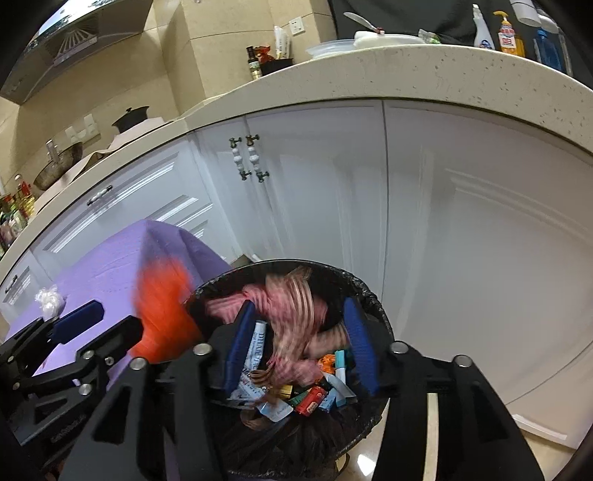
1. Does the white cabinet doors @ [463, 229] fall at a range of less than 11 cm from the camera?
No
